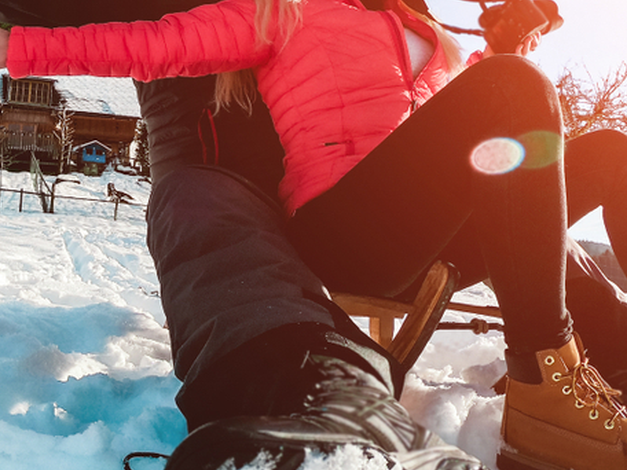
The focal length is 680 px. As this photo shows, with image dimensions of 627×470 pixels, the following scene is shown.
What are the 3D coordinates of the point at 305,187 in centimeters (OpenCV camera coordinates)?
(-3, -12, 170)

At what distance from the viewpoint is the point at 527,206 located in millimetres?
1459

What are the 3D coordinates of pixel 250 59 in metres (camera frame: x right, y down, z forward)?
(-0.16, -0.44, 1.72)

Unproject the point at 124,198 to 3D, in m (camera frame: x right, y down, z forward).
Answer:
(-5.04, -0.97, 17.61)

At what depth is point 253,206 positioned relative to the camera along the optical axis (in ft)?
5.18

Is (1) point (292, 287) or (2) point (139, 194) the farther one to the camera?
(2) point (139, 194)

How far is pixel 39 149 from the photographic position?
25.0 meters

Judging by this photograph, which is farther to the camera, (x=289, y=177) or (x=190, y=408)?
(x=289, y=177)

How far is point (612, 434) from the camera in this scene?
1451 mm

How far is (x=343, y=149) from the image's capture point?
5.47 feet

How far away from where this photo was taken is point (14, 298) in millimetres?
2566

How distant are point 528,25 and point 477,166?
0.54m

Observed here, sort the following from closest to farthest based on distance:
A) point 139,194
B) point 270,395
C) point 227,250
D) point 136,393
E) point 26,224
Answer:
point 270,395 < point 227,250 < point 136,393 < point 26,224 < point 139,194

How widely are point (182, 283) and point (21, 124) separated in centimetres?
2695

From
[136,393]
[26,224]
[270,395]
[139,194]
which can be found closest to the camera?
[270,395]

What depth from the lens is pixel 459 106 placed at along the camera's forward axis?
4.85ft

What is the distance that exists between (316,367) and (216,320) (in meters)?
0.22

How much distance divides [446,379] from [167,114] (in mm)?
1224

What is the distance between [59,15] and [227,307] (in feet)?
3.31

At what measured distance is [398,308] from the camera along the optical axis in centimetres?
183

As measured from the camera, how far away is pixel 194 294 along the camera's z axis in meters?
1.38

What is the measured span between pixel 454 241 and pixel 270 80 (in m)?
0.61

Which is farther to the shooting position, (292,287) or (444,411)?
(444,411)
